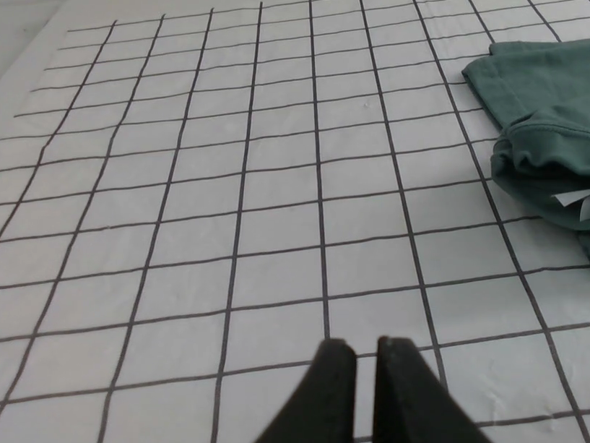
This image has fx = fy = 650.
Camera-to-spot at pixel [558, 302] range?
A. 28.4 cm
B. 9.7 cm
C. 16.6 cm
A

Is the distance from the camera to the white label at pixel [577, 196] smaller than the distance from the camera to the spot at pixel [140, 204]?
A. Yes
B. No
A

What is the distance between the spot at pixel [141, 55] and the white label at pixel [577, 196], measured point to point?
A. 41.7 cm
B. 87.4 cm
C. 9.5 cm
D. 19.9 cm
A

